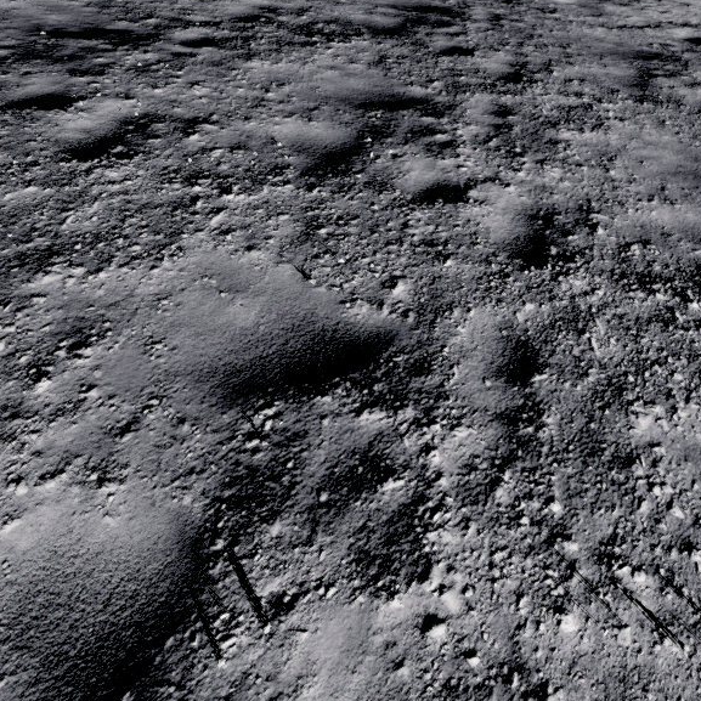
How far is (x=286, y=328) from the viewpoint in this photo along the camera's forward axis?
2655 millimetres

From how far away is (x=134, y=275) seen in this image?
2757 millimetres

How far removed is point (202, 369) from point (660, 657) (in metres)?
2.79

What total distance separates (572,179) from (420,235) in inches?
89.0

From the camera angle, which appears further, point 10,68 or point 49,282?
point 10,68

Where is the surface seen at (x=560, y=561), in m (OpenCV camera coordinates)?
(1.09, 1.10, 2.02)

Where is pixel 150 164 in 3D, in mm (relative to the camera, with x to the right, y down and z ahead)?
(-1825, -1690, 3539)

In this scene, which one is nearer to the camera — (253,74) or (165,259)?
(165,259)

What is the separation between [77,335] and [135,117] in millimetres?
2806

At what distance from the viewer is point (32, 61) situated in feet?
14.5

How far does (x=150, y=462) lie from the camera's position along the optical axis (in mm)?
2050

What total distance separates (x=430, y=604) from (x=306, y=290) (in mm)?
2075

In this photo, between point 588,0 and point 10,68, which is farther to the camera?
point 588,0

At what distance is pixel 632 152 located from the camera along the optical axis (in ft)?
16.3

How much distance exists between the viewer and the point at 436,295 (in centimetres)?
303

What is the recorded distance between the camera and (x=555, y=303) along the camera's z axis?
3.16 meters

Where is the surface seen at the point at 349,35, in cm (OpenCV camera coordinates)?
(-2, -490, 611)

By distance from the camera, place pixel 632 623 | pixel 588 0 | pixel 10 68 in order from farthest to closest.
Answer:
pixel 588 0 → pixel 10 68 → pixel 632 623

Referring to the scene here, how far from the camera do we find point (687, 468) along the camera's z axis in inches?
95.9

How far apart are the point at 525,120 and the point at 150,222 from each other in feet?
15.7

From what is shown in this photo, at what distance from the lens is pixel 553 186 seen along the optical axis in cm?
423

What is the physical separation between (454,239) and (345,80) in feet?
10.5

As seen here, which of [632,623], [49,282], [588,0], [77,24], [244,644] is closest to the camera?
[244,644]
